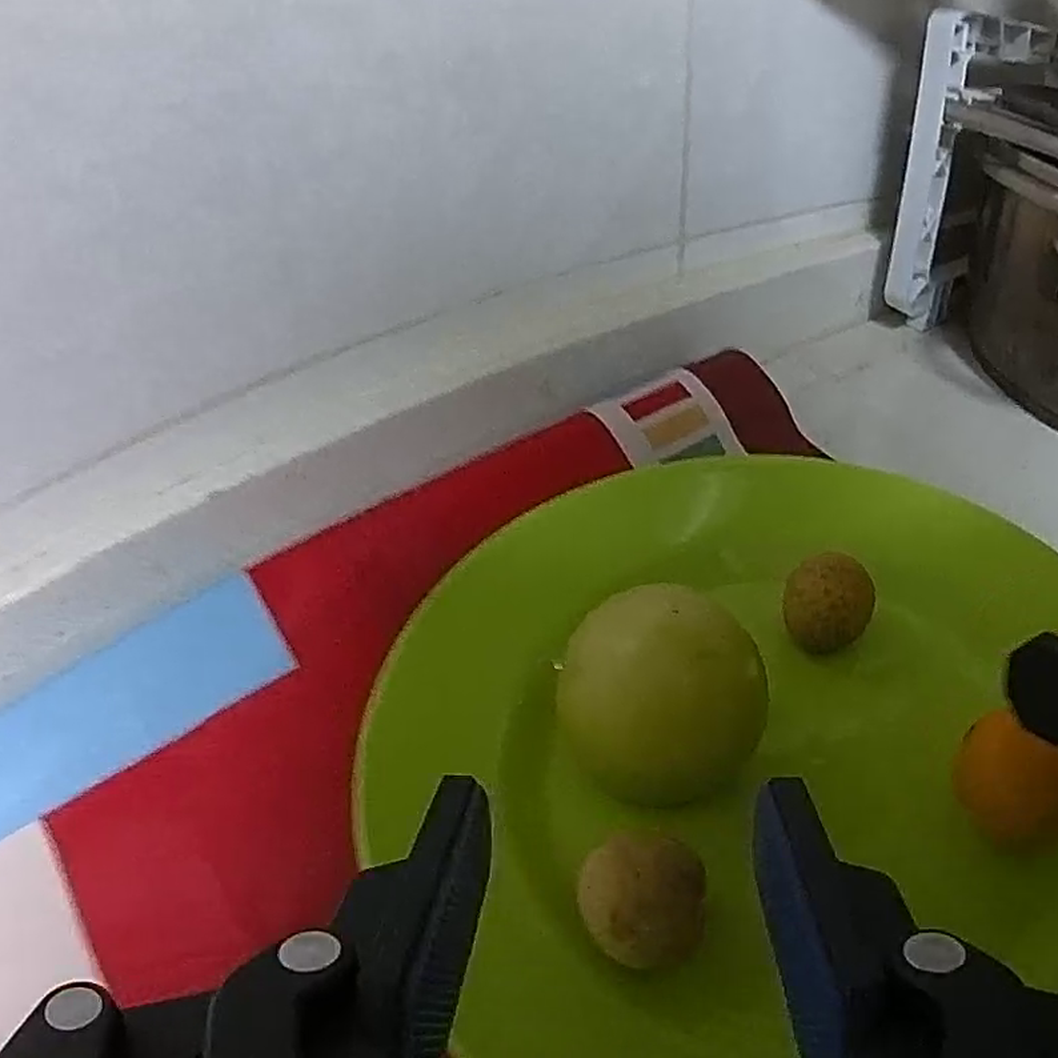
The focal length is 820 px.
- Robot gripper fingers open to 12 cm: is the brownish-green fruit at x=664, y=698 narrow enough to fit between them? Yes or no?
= yes
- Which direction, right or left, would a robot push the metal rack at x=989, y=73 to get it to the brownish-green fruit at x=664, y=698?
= left
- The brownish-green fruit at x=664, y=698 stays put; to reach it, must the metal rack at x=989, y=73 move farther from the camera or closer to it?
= closer
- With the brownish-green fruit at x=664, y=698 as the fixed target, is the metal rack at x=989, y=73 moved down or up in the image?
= down
